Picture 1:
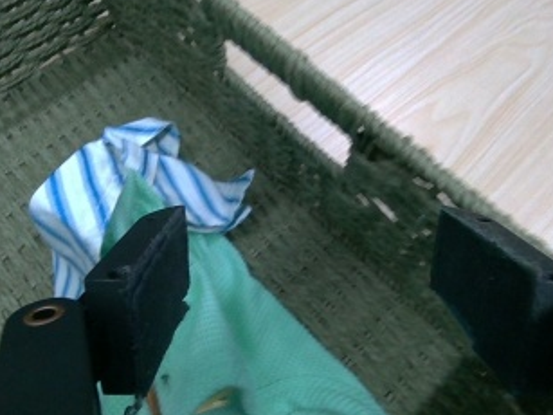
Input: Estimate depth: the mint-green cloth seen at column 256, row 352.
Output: It's about 7.9 in away.
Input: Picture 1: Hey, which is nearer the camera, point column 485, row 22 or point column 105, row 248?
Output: Point column 105, row 248 is closer to the camera.
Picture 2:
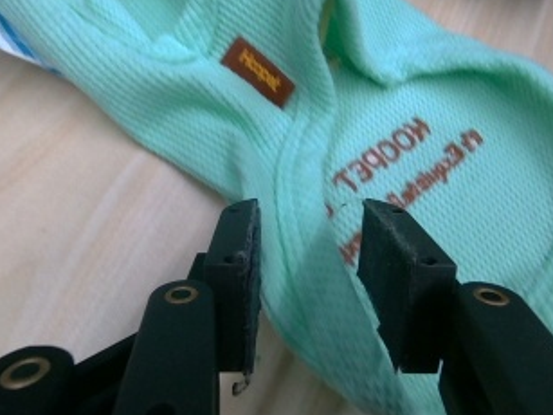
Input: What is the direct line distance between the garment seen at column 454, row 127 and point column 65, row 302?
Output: 6.1 in or so.
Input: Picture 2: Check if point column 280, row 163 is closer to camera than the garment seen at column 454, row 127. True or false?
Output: True.
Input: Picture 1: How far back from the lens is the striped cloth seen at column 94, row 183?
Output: Looks like 6.3 in.
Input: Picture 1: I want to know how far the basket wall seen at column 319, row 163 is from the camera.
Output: 7.1 in from the camera.
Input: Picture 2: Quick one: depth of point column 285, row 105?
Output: Somewhere near 5.7 in.
